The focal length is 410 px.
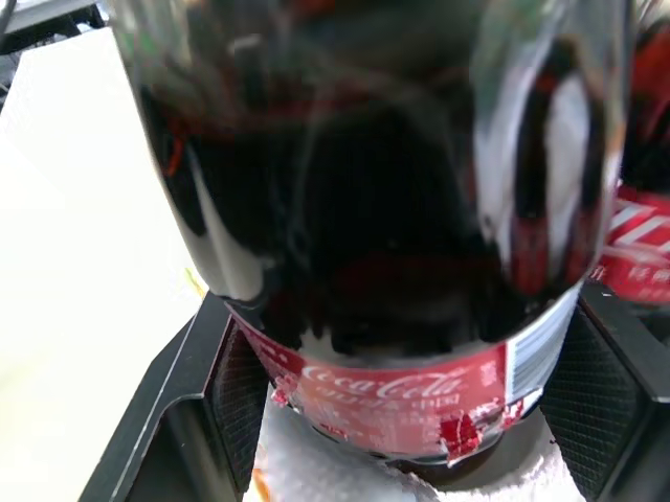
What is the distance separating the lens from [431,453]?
6.3 cm

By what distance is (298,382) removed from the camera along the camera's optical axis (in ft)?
0.201

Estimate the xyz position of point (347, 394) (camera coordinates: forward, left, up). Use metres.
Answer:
(0.057, -0.002, -0.020)

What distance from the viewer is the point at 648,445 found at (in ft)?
0.186

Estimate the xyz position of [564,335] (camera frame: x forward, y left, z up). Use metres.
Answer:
(0.063, -0.036, -0.013)

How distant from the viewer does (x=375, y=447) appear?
0.207ft

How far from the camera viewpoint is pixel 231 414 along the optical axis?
0.207 feet

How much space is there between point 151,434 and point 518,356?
4.9 centimetres

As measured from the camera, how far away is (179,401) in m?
0.056

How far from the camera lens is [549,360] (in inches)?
2.41

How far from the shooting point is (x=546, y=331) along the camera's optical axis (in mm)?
55

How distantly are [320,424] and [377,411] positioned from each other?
1.4 cm

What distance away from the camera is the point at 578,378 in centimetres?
6.6

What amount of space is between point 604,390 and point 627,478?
0.040 feet

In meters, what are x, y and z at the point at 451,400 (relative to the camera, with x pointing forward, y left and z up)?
(0.055, -0.016, -0.020)
